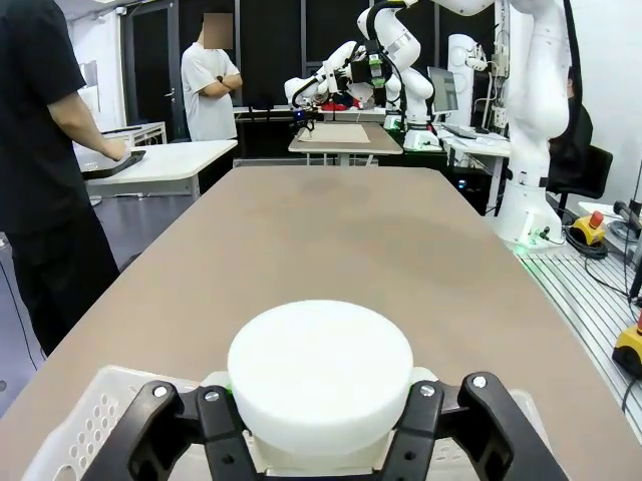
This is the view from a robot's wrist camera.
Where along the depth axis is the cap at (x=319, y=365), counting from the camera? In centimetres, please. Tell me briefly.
Relative to the camera, the cap at (x=319, y=365) sits at a depth of 9.3 centimetres.
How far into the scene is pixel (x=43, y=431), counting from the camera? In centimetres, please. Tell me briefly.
Pixel (x=43, y=431) appears at a camera distance of 21.6 centimetres.
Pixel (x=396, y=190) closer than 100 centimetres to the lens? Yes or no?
Yes
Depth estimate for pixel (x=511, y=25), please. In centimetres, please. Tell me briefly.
Looking through the camera, pixel (x=511, y=25) is about 356.1 centimetres away.
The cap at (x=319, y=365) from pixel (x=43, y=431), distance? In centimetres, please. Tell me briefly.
The segment joining the cap at (x=319, y=365) and pixel (x=43, y=431) has a length of 29.7 centimetres.
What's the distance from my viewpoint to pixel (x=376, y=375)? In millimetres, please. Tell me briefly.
Pixel (x=376, y=375) has a depth from the camera of 89 millimetres.
